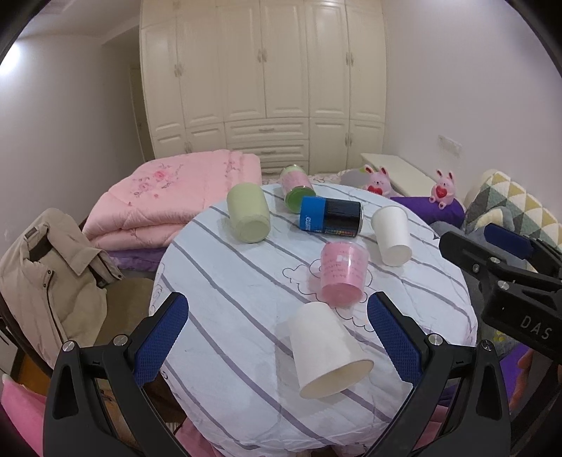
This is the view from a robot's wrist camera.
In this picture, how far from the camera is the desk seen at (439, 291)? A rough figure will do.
0.26 meters
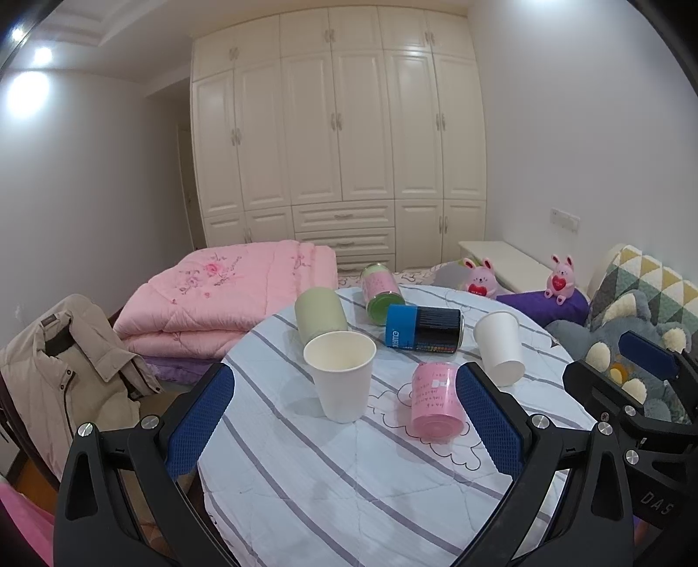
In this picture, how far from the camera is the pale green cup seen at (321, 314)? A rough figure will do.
0.38 meters
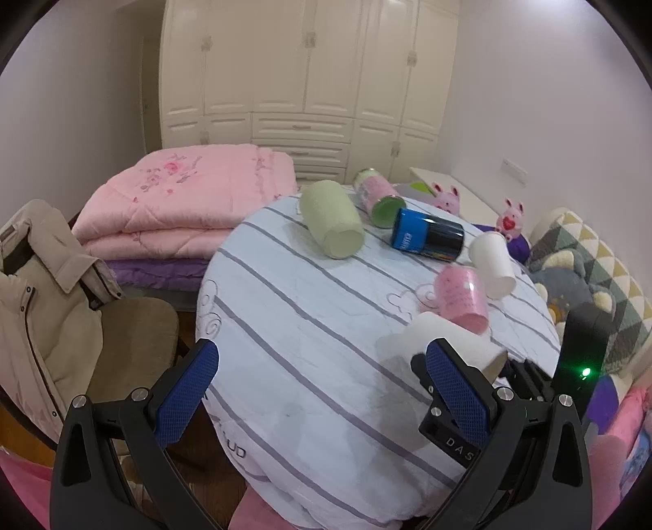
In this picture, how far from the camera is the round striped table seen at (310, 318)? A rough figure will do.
0.26 meters
